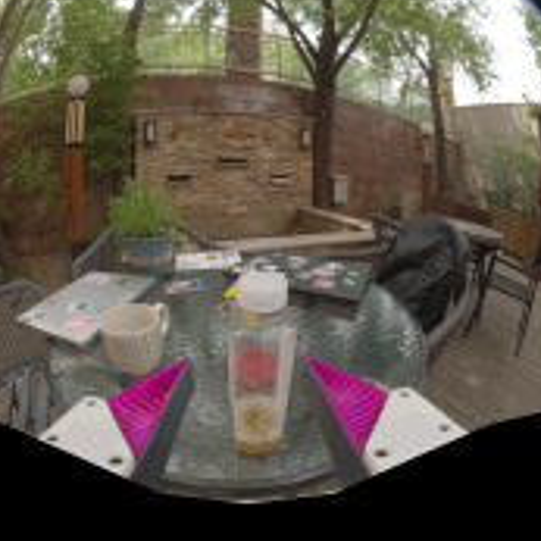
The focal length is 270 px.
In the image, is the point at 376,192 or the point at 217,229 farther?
the point at 376,192

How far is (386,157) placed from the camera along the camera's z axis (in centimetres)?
392.5

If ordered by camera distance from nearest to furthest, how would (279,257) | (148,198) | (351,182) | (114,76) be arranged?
1. (148,198)
2. (279,257)
3. (114,76)
4. (351,182)

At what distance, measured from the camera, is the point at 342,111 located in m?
3.43

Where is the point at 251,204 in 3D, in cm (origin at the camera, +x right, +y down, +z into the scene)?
(-23.1, -82.9, 338.3)

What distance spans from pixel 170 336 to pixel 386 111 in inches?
187.72

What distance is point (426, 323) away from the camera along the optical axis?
2.295 feet

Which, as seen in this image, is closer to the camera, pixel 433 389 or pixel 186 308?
pixel 186 308

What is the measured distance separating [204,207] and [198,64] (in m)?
1.96

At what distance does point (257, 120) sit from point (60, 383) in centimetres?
347.3

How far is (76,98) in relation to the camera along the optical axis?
1.62 metres

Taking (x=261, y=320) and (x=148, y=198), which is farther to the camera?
(x=148, y=198)

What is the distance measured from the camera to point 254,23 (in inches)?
105.33

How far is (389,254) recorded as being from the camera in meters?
0.85

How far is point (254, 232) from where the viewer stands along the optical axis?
3496 mm

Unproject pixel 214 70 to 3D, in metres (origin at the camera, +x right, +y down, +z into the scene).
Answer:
(-0.679, -2.580, 2.776)

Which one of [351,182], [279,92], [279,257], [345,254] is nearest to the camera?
[279,257]

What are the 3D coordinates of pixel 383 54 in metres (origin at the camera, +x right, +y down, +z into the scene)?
(2.070, -3.656, 3.259)

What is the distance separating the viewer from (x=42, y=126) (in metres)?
1.77

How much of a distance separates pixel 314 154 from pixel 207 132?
1449mm

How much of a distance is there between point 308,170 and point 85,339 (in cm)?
356.9

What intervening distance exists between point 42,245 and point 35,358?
288.5 centimetres

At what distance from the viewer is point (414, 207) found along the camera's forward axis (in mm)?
4405
